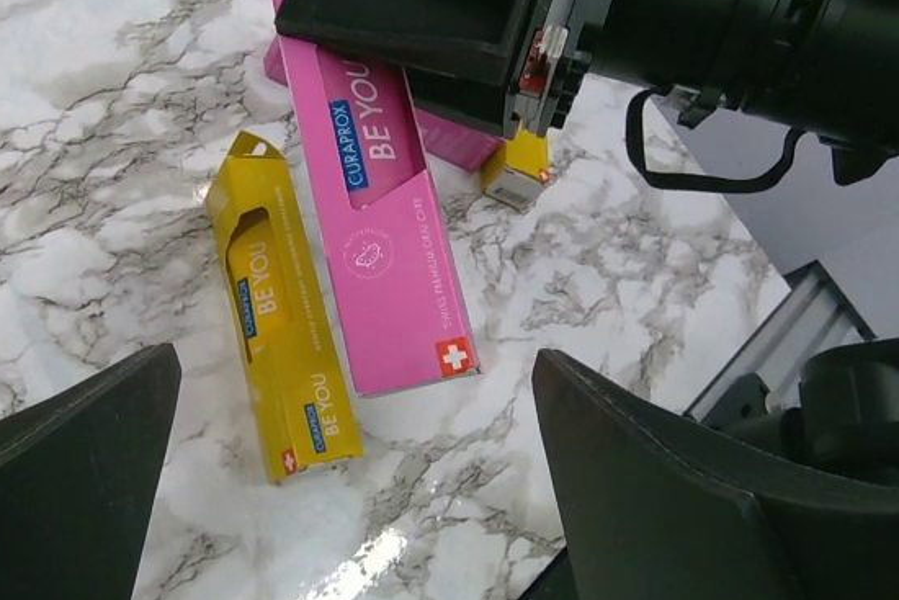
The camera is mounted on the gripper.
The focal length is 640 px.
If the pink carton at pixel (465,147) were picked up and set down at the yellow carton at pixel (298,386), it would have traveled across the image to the left.
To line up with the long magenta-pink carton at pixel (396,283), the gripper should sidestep right.
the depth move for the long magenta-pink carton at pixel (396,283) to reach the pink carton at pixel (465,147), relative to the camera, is farther
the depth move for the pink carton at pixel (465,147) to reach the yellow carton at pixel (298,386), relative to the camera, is closer
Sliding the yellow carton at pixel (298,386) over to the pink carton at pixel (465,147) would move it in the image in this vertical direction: up.
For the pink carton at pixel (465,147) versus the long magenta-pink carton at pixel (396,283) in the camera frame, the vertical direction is up.
